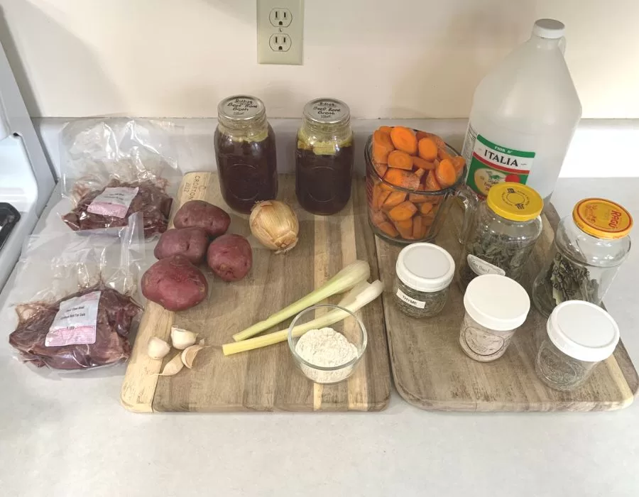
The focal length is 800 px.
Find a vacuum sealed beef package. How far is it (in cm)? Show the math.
Location: (79, 297)
Edge pixels: (42, 366), (138, 214)
Size in pixels = √((138 − 42)² + (366 − 214)²) = 180 px
Real size ≈ 24.2 cm
Distance from the camera = focal length × real size ÷ size in pixels = 800 × 24.2 ÷ 180 = 107.6 cm
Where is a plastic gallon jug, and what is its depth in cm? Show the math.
Location: (523, 116)
Edge pixels: (483, 197), (556, 20)
Size in pixels = √((556 − 483)² + (197 − 20)²) = 191 px
Real size ≈ 26.1 cm
Distance from the camera = focal length × real size ÷ size in pixels = 800 × 26.1 ÷ 191 = 109.3 cm
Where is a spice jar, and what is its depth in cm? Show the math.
Location: (583, 255)
Edge pixels: (542, 314), (619, 205)
Size in pixels = √((619 − 542)² + (314 − 205)²) = 133 px
Real size ≈ 17.5 cm
Distance from the camera = focal length × real size ÷ size in pixels = 800 × 17.5 ÷ 133 = 105.3 cm
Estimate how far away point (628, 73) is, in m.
1.204
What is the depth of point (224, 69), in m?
1.171
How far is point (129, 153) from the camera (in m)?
1.259
